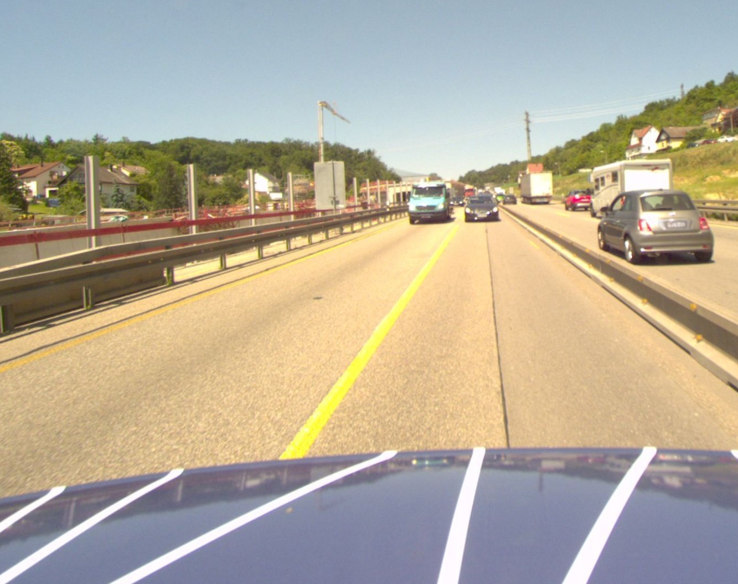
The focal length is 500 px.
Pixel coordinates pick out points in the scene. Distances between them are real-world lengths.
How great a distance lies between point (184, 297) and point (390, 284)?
357 cm

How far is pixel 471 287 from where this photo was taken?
887 centimetres

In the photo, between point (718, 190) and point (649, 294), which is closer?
point (649, 294)

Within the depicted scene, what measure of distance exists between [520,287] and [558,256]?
336cm

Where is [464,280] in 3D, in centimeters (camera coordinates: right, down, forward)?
(189, -20, 958)

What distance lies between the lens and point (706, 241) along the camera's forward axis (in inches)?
287

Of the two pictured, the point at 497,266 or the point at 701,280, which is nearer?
the point at 701,280

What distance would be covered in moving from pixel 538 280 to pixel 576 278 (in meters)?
0.71

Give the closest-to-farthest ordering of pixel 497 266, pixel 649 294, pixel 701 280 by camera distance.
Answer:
pixel 649 294, pixel 701 280, pixel 497 266

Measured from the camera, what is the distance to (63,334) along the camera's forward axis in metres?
7.94

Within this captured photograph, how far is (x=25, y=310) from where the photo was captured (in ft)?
24.6

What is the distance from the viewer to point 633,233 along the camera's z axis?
27.9ft

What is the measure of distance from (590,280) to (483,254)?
5.26 m

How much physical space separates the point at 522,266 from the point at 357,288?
3689 mm

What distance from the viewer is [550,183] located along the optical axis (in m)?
54.9

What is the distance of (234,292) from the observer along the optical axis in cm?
1014

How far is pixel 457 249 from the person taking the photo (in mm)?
14717

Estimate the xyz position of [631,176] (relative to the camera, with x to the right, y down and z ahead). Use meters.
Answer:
(10.62, -4.46, 18.25)

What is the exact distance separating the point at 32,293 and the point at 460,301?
5545mm

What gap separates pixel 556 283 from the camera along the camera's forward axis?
8587 mm

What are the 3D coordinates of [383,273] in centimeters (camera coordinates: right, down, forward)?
(42, -39, 1101)

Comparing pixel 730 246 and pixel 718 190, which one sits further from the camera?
pixel 718 190

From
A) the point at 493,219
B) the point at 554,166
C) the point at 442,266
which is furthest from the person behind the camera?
the point at 554,166
